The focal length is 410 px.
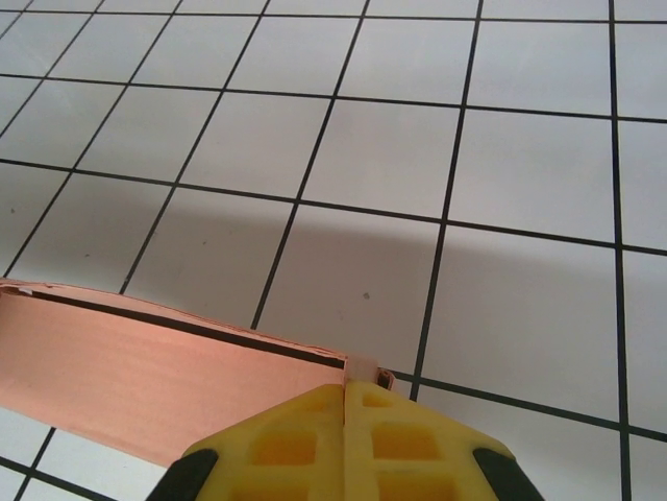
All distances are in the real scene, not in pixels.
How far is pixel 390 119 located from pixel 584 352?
0.655 ft

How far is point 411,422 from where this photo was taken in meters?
0.072

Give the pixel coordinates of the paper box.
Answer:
(136, 376)

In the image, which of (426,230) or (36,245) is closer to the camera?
(426,230)

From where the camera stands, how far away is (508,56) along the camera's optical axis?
12.50 inches

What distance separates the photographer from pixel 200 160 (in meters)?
0.319

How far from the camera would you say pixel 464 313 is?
0.767ft

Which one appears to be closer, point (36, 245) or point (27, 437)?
point (27, 437)

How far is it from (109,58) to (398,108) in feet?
0.966

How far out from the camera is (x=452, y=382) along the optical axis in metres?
0.218

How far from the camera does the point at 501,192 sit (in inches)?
10.43

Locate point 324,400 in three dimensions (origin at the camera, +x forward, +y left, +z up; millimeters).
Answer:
(81, 2, -29)

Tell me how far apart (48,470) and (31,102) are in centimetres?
33.5

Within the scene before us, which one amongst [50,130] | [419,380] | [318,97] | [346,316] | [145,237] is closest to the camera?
[419,380]

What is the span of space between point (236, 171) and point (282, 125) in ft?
0.174

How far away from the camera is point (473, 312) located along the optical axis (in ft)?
0.764

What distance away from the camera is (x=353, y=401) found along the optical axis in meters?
0.080

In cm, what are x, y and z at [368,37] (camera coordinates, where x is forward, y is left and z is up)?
(35.4, -3.0, 18.8)
